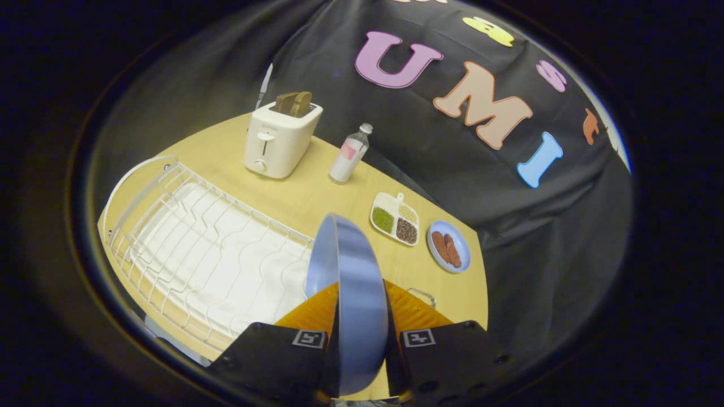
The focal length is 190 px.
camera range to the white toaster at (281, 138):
31.3 cm
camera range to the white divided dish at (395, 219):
49.1 cm
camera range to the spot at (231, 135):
42.2 cm
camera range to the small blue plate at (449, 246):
52.3 cm
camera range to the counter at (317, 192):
44.7 cm
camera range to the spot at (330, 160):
55.9 cm
